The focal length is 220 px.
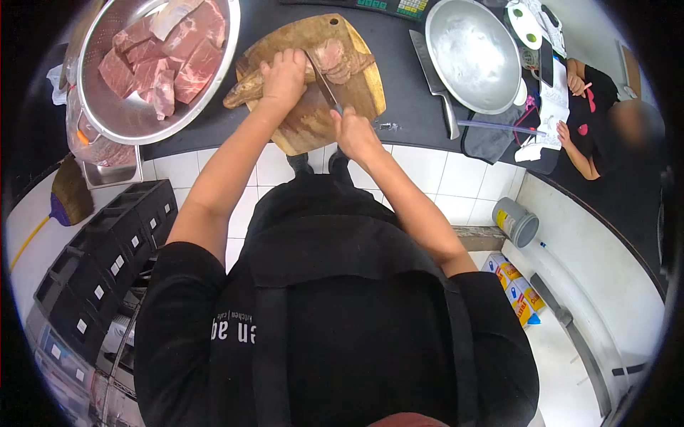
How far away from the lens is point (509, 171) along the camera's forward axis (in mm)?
1481

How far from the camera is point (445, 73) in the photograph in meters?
0.414

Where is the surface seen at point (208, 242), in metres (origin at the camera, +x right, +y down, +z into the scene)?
(-0.151, 0.023, 0.216)

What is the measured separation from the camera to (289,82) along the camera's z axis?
1.033 feet

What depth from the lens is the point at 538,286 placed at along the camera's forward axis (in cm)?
111.9

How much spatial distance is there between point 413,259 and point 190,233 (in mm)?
239

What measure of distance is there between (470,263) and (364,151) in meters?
0.246

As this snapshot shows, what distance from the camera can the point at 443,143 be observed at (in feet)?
1.681

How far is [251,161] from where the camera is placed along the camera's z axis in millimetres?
306

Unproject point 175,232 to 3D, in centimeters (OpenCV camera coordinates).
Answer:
(-19.2, 1.0, 20.1)

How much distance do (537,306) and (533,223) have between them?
695 mm

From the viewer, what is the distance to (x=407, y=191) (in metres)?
0.319

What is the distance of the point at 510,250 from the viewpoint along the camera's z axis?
1.452 m

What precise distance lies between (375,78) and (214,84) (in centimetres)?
32.8

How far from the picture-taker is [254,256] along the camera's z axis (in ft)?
0.706

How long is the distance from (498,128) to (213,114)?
779mm

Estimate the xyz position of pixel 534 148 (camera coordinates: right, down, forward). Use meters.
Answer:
(0.700, -0.272, 0.520)

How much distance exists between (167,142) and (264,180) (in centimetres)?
87.2
